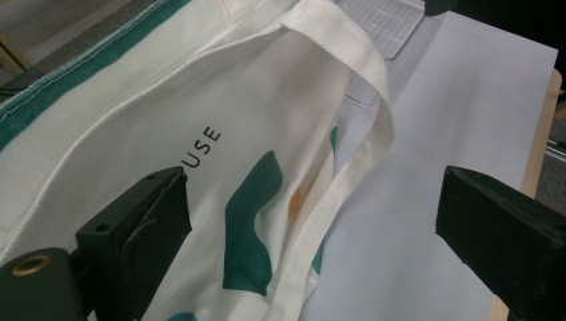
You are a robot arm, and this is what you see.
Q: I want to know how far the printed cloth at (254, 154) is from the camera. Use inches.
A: 8.5 inches.
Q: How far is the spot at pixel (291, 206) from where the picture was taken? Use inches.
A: 10.2 inches.
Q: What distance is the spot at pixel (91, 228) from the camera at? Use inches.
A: 2.4 inches.
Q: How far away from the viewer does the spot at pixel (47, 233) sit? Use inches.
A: 3.6 inches.
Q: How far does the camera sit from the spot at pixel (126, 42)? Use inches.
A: 4.9 inches.
